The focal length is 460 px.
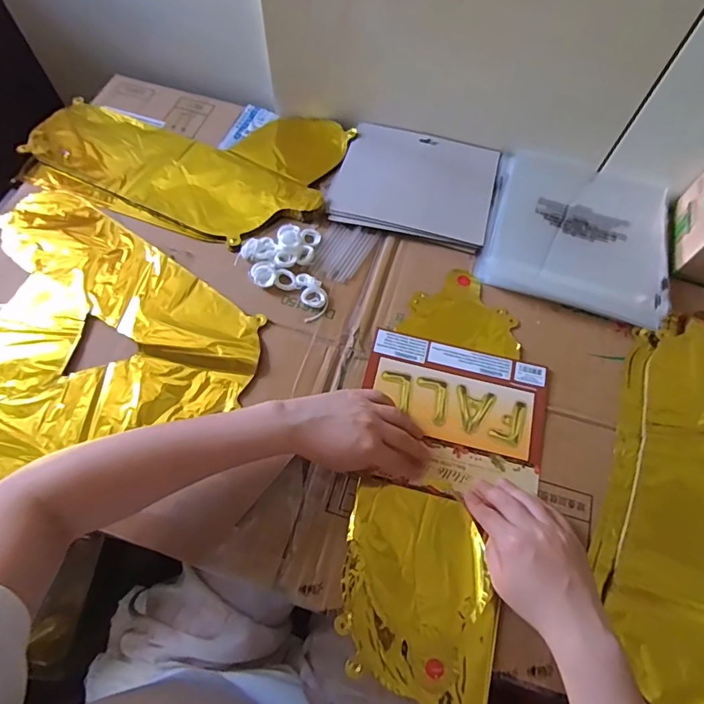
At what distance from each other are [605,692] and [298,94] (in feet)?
2.381

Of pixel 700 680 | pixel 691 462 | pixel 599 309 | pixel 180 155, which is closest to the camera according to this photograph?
pixel 700 680

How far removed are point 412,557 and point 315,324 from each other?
26.1 centimetres

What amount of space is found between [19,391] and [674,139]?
89.2 cm

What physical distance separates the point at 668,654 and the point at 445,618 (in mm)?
199

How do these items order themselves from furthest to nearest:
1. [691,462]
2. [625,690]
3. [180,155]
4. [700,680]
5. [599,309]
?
[180,155] → [599,309] → [691,462] → [700,680] → [625,690]

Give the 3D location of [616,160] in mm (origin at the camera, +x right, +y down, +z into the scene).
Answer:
(396, -287, 690)

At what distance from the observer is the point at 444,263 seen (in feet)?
1.844

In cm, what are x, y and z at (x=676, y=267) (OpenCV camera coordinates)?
(39.4, -10.3, 55.9)

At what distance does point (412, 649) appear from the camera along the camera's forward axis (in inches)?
15.55

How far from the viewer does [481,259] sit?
55.7cm

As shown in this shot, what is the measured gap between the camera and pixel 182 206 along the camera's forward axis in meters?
0.588

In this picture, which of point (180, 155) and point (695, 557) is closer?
point (695, 557)

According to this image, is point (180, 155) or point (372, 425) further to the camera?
point (180, 155)

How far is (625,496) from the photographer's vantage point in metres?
0.454

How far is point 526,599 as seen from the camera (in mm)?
362

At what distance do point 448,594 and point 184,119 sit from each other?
27.45 inches

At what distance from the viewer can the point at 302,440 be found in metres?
0.405

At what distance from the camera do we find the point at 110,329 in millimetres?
509

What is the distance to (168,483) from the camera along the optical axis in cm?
37.5

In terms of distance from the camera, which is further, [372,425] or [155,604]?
[155,604]

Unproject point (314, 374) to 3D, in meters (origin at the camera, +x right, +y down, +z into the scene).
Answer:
(-0.041, 0.024, 0.497)

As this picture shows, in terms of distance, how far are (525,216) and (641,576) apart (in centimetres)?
41.3
